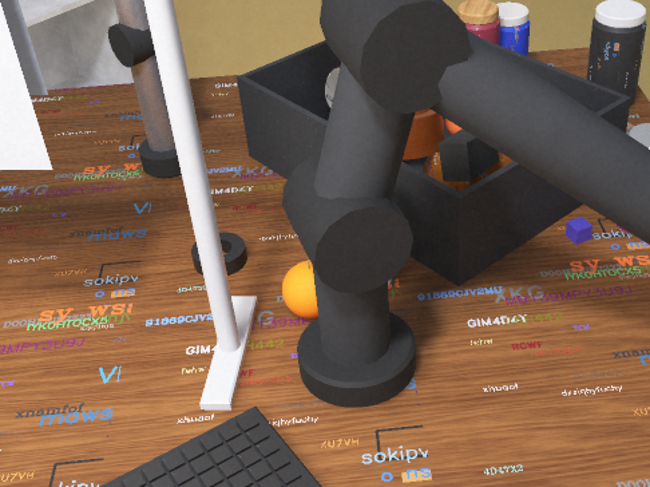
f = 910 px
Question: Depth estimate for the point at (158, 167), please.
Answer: ~122.4 cm

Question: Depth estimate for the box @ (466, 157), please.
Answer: ~98.1 cm

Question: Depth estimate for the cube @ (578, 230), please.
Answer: ~103.9 cm

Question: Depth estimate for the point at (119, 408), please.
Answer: ~90.6 cm

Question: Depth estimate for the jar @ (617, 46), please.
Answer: ~122.4 cm

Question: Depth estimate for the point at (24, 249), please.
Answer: ~113.3 cm

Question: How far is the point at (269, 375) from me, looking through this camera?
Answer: ~92.4 cm

